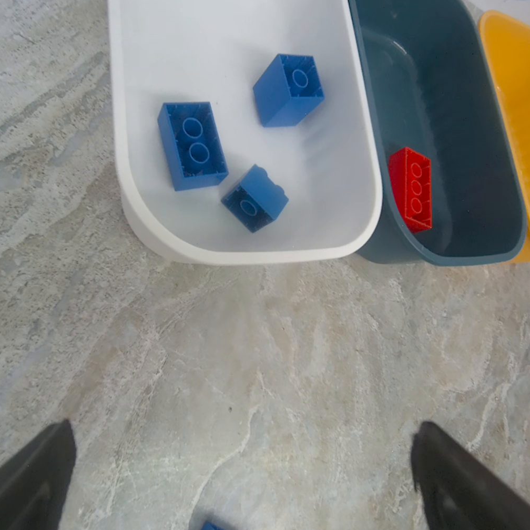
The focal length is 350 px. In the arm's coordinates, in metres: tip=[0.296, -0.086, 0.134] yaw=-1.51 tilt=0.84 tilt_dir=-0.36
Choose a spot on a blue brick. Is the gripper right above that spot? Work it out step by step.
Blue brick: pixel (255, 201)
Spot straight below the gripper: (147, 394)
Offset right in the picture ≈ 0.057 m
Offset up in the picture ≈ 0.109 m
Picture right, in the arm's axes = (cos(yaw), sin(yaw)) = (cos(-1.51), sin(-1.51)) = (0.061, -0.998)
Picture up, in the arm's axes = (-sin(yaw), cos(yaw)) = (0.998, 0.061)
Move = offset right × picture right + offset up × picture up = 0.057 × (0.061, -0.998) + 0.109 × (0.998, 0.061) = (0.112, -0.050) m
New position = tip + move = (0.296, -0.086) + (0.112, -0.050) = (0.408, -0.136) m
Distance to move = √(0.112² + (-0.050)²) = 0.123 m
Lined up (within 0.02 m)? 0.123 ≥ 0.02, so no
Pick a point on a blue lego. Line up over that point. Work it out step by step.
Blue lego: pixel (287, 89)
Spot straight below the gripper: (147, 394)
Offset right in the picture ≈ 0.072 m
Offset up in the picture ≈ 0.180 m
Picture right, in the arm's axes = (cos(yaw), sin(yaw)) = (cos(-1.51), sin(-1.51)) = (0.061, -0.998)
Picture up, in the arm's axes = (-sin(yaw), cos(yaw)) = (0.998, 0.061)
Move = offset right × picture right + offset up × picture up = 0.072 × (0.061, -0.998) + 0.180 × (0.998, 0.061) = (0.184, -0.061) m
New position = tip + move = (0.296, -0.086) + (0.184, -0.061) = (0.480, -0.147) m
Distance to move = √(0.184² + (-0.061)²) = 0.194 m
Lined up before moving (within 0.02 m)? 0.194 ≥ 0.02, so no
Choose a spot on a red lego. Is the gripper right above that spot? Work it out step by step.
Red lego: pixel (409, 172)
Spot straight below the gripper: (147, 394)
Offset right in the picture ≈ 0.212 m
Offset up in the picture ≈ 0.160 m
Picture right, in the arm's axes = (cos(yaw), sin(yaw)) = (cos(-1.51), sin(-1.51)) = (0.061, -0.998)
Picture up, in the arm's axes = (-sin(yaw), cos(yaw)) = (0.998, 0.061)
Move = offset right × picture right + offset up × picture up = 0.212 × (0.061, -0.998) + 0.160 × (0.998, 0.061) = (0.173, -0.202) m
New position = tip + move = (0.296, -0.086) + (0.173, -0.202) = (0.469, -0.288) m
Distance to move = √(0.173² + (-0.202)²) = 0.266 m
Lined up (within 0.02 m)? 0.266 ≥ 0.02, so no
